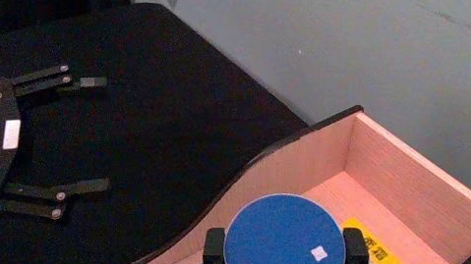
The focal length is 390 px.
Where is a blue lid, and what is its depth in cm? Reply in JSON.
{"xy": [284, 245], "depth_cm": 15.1}
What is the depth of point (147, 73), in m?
0.536
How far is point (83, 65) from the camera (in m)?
0.547
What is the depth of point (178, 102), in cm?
48.7
